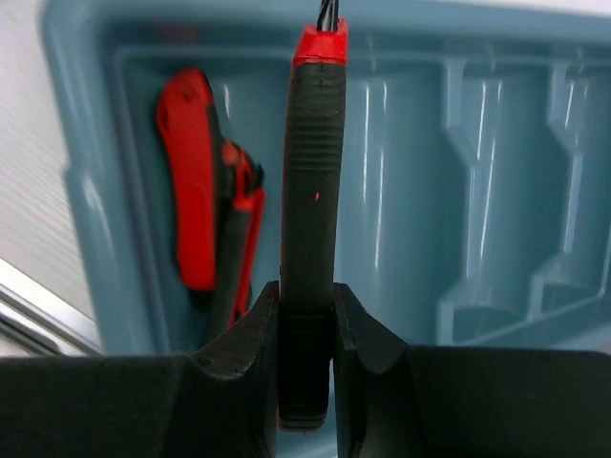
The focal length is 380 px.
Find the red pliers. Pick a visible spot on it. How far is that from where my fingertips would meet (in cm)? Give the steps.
Where the fingertips would meet: at (305, 290), depth ≈ 14.9 cm
Red pliers: at (220, 196), depth ≈ 24.7 cm
Forward = object depth - fingertip depth = 24.7 - 14.9 = 9.8 cm
Right of the fingertips ≈ -5.7 cm
Down from the fingertips ≈ -4.7 cm
Straight-line distance = √(forward² + right² + down²) = √(9.8² + (-5.7)² + (-4.7)²) = 12.3 cm
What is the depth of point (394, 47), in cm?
24.0
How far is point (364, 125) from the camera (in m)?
0.307
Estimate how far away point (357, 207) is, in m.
0.320
